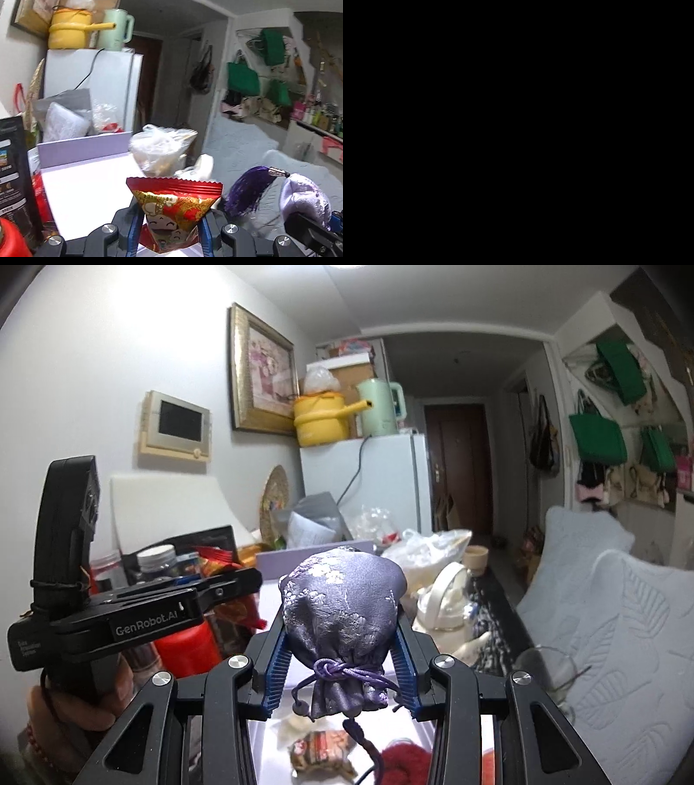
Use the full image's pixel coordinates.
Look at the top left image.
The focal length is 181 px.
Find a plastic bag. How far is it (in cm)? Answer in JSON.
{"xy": [160, 148], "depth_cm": 45.7}
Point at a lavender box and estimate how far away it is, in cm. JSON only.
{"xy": [83, 148], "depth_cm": 35.6}
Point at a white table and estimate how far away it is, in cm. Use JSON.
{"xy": [86, 190], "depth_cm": 32.4}
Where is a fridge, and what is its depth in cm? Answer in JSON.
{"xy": [98, 87], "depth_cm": 85.0}
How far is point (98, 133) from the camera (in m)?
0.612
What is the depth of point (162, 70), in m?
3.712
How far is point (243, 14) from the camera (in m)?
1.477
